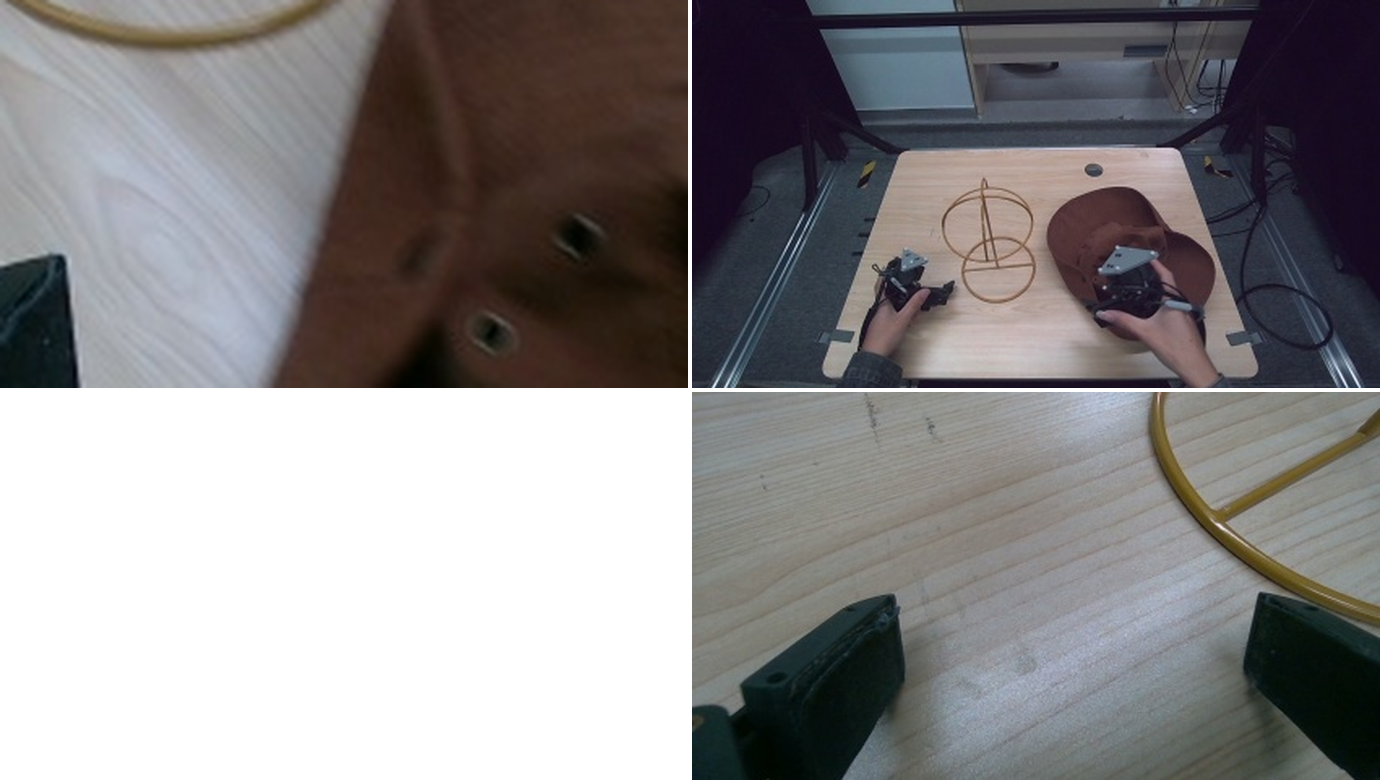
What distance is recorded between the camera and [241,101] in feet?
0.85

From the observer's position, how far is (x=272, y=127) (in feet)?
0.84

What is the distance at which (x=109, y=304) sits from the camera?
0.733 feet

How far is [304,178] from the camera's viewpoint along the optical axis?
25.0 cm

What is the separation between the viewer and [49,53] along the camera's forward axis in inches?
10.20

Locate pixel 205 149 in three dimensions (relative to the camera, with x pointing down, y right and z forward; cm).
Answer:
(-1.3, -4.3, 25.0)

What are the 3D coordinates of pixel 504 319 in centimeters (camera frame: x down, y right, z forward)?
(2.7, 3.5, 17.1)

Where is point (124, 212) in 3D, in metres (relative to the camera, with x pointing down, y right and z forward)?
(0.006, -0.065, 0.237)

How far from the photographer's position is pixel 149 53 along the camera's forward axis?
0.865 feet

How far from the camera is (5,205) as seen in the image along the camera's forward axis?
0.23m

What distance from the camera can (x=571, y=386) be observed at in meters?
0.17

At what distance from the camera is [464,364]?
0.17 m
